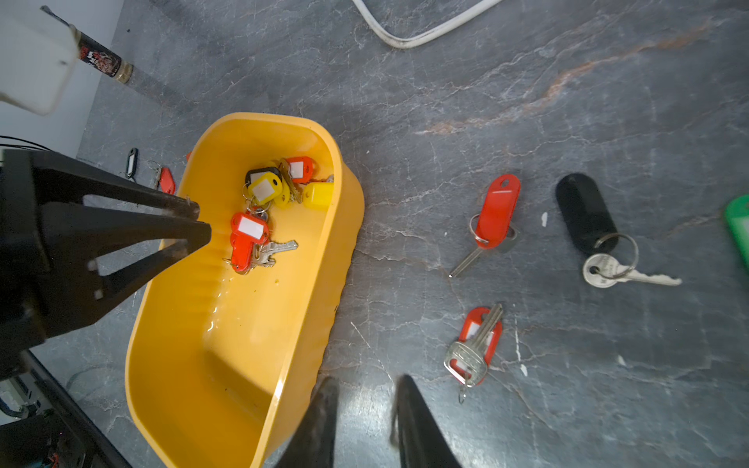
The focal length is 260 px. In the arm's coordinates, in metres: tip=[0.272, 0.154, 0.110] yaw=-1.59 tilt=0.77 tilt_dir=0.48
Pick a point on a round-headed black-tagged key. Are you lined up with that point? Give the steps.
Round-headed black-tagged key: at (586, 215)
Spot straight below the gripper: (429, 336)
Gap right in the picture ~ 0.097 m
Gap up in the picture ~ 0.073 m
Picture right, in the arm's axes = (cos(yaw), sin(yaw)) = (cos(-1.59), sin(-1.59)) = (-0.019, -1.000)
Picture up, in the arm's axes = (-sin(yaw), cos(yaw)) = (1.000, -0.019)
Move = gap right * picture right + gap up * picture up = 0.097 * (-0.019, -1.000) + 0.073 * (1.000, -0.019) = (0.071, -0.098) m
Goal = tip + move = (0.272, 0.154) + (0.071, -0.098) = (0.343, 0.056) m
Distance to move = sqrt(0.071**2 + (-0.098)**2) = 0.121 m
Lined up (within 0.02 m)? 0.121 >= 0.02, so no
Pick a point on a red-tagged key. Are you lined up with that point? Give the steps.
Red-tagged key: at (300, 164)
Spot straight below the gripper: (429, 336)
Gap right in the picture ~ -0.112 m
Gap up in the picture ~ 0.136 m
Picture right, in the arm's axes = (cos(yaw), sin(yaw)) = (cos(-1.59), sin(-1.59)) = (-0.019, -1.000)
Picture up, in the arm's axes = (-sin(yaw), cos(yaw)) = (1.000, -0.019)
Move = gap right * picture right + gap up * picture up = -0.112 * (-0.019, -1.000) + 0.136 * (1.000, -0.019) = (0.138, 0.109) m
Goal = tip + move = (0.272, 0.154) + (0.138, 0.109) = (0.410, 0.263) m
Distance to move = sqrt(0.138**2 + 0.109**2) = 0.176 m
Lined up (within 0.02 m)? 0.176 >= 0.02, so no
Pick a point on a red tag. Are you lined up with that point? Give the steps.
Red tag: at (497, 210)
Spot straight below the gripper: (429, 336)
Gap right in the picture ~ 0.049 m
Gap up in the picture ~ 0.079 m
Picture right, in the arm's axes = (cos(yaw), sin(yaw)) = (cos(-1.59), sin(-1.59)) = (-0.019, -1.000)
Picture up, in the arm's axes = (-sin(yaw), cos(yaw)) = (1.000, -0.019)
Move = gap right * picture right + gap up * picture up = 0.049 * (-0.019, -1.000) + 0.079 * (1.000, -0.019) = (0.078, -0.051) m
Goal = tip + move = (0.272, 0.154) + (0.078, -0.051) = (0.350, 0.103) m
Distance to move = sqrt(0.078**2 + (-0.051)**2) = 0.093 m
Lined up (within 0.02 m)? 0.093 >= 0.02, so no
